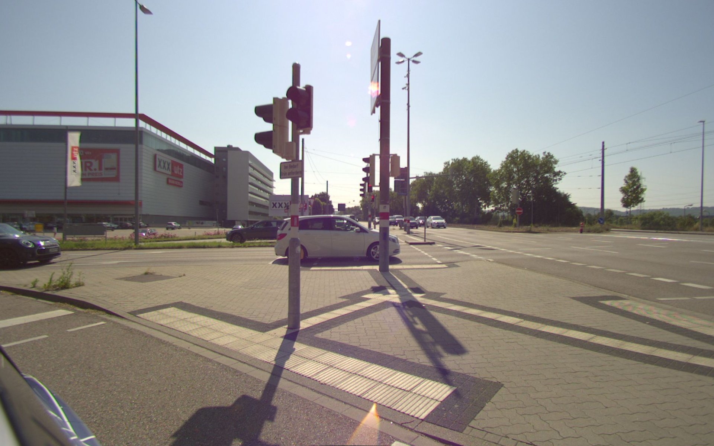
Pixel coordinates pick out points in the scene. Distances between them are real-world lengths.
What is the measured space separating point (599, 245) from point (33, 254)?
22140mm

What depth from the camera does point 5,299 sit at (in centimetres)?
710

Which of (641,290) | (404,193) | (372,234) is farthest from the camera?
(404,193)

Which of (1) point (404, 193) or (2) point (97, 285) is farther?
(1) point (404, 193)

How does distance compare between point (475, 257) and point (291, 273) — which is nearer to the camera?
point (291, 273)

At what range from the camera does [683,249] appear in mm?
14130

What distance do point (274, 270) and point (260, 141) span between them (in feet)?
18.5

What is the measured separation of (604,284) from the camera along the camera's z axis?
7482 mm

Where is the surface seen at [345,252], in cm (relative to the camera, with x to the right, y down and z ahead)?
(-19, 101, 1231)

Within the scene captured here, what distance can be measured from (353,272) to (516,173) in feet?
245

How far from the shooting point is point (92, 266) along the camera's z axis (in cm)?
1182

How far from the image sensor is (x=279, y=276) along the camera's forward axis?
9.32 metres

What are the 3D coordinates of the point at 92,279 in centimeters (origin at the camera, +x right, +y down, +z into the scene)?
(-614, 132, 877)

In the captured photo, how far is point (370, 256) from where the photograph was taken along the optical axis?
12.3 m

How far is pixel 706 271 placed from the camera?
8.81 metres

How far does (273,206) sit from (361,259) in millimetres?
64366

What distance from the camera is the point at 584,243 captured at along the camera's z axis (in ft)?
57.6

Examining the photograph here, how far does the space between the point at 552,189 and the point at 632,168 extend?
14.9 meters

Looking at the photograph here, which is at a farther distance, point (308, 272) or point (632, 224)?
point (632, 224)

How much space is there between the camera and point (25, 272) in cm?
1001

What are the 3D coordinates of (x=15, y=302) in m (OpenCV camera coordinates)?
(-6.19, 1.45, 6.84)

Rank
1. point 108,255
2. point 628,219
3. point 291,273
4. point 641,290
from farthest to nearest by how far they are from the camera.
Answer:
point 628,219 > point 108,255 > point 291,273 > point 641,290

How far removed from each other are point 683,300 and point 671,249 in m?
10.7
